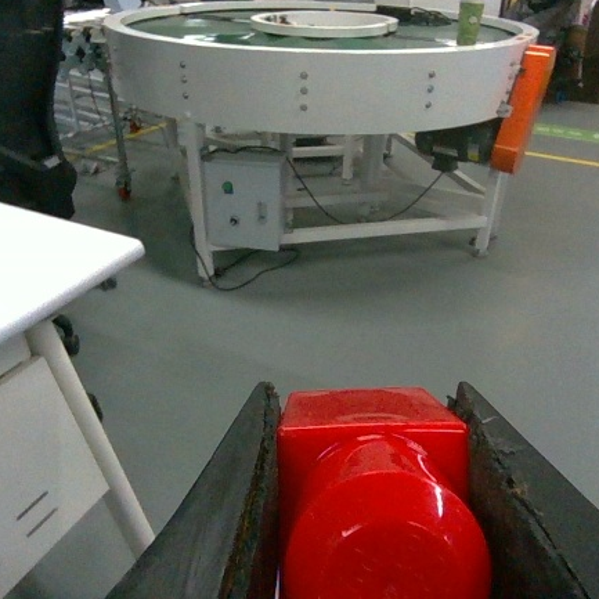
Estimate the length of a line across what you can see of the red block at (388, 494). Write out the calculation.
True size ≈ 2.8 cm
Edges: (280, 498), (466, 492)
Apparent size = sqrt((466 - 280)^2 + (498 - 492)^2) = 186 px
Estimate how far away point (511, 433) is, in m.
0.08
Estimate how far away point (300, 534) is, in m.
0.07
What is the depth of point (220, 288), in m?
2.05
